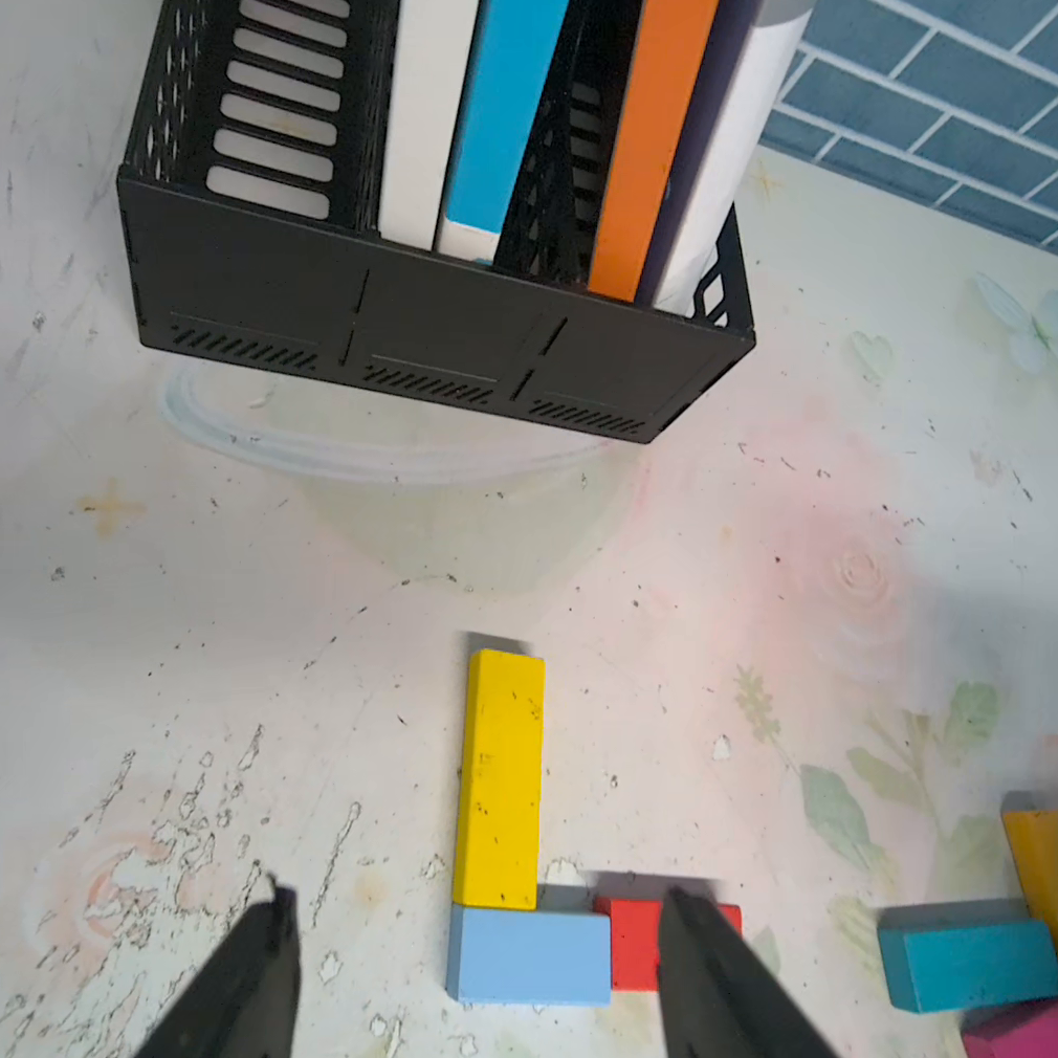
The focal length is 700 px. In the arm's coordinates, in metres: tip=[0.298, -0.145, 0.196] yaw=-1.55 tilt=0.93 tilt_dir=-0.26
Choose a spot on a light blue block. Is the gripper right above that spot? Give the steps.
Light blue block: pixel (527, 956)
Spot straight below the gripper: (304, 848)
Gap right in the picture ≈ 0.080 m
Gap up in the picture ≈ -0.035 m
Picture right, in the arm's axes = (cos(yaw), sin(yaw)) = (cos(-1.55), sin(-1.55)) = (0.021, -1.000)
Picture up, in the arm's axes = (-sin(yaw), cos(yaw)) = (1.000, 0.021)
Move = gap right × picture right + gap up × picture up = 0.080 × (0.021, -1.000) + (-0.035) × (1.000, 0.021) = (-0.033, -0.081) m
Goal = tip + move = (0.298, -0.145) + (-0.033, -0.081) = (0.265, -0.226) m
Length of the move = √((-0.033)² + (-0.081)²) = 0.087 m
Lined up (within 0.02 m)? 0.087 ≥ 0.02, so no
